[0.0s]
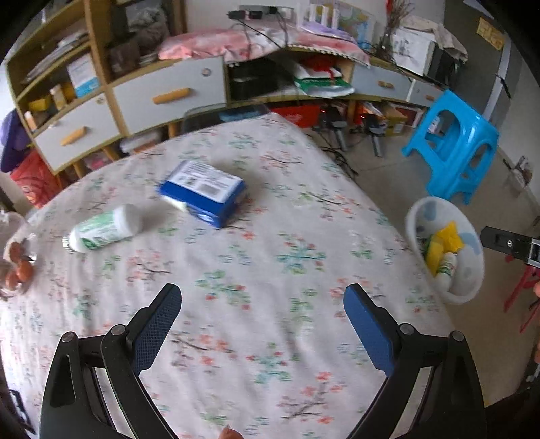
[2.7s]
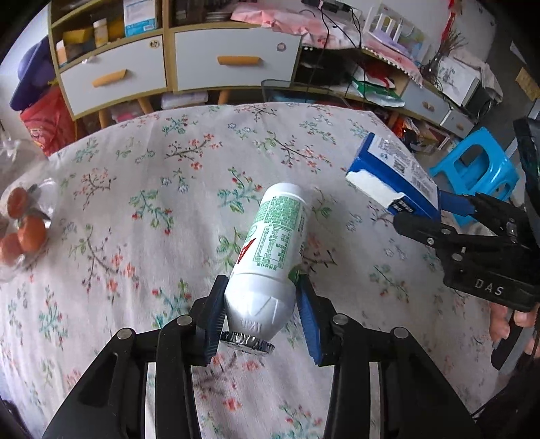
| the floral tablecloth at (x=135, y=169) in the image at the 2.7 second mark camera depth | 167 millimetres |
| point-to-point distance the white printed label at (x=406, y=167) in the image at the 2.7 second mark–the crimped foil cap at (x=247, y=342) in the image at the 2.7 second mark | 166 millimetres |
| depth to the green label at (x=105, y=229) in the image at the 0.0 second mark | 173 millimetres |
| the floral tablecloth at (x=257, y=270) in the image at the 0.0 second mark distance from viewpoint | 189 millimetres |
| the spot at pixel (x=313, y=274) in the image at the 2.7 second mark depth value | 147 millimetres |
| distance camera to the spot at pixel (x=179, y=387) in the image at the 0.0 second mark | 127 millimetres |
